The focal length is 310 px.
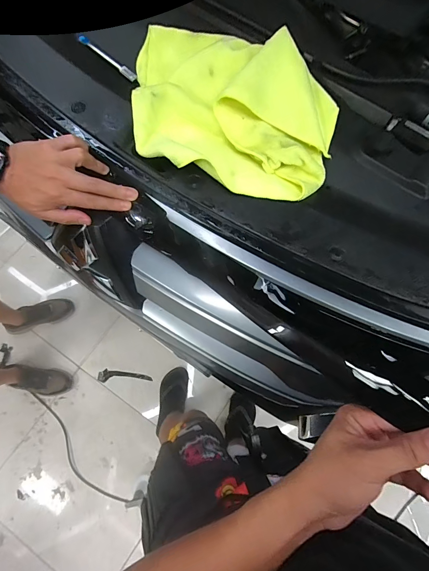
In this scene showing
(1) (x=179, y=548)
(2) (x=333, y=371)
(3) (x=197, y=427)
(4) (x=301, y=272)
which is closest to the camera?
(1) (x=179, y=548)

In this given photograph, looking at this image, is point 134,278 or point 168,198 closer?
point 168,198

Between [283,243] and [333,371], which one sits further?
[333,371]

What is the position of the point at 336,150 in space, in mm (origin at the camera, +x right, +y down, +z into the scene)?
(166, -184, 426)

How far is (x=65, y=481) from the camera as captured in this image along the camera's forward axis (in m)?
1.236

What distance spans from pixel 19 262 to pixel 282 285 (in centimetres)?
169.2

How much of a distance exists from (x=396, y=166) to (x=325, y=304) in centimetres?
21.8

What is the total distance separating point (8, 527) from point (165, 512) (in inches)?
45.29

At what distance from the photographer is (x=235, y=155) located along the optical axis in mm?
408

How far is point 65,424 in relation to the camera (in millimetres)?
1286

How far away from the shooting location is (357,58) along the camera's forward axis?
22.12 inches

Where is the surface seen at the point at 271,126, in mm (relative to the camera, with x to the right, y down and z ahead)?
(75, -209, 411)

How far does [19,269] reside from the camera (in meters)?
1.660

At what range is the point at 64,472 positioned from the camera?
1.242m

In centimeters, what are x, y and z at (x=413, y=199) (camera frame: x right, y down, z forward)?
(26.3, -11.4, 41.3)

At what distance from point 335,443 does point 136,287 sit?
0.337 metres

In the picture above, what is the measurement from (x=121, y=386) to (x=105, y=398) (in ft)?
0.256

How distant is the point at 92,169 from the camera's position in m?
0.402

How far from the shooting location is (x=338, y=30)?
55.7 centimetres

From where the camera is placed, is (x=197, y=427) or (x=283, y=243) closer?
(x=283, y=243)

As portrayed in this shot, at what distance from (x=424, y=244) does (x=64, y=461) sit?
4.717 feet

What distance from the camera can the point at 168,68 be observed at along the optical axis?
1.495 ft

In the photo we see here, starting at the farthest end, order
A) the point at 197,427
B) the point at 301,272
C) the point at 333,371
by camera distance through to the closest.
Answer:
the point at 197,427, the point at 333,371, the point at 301,272
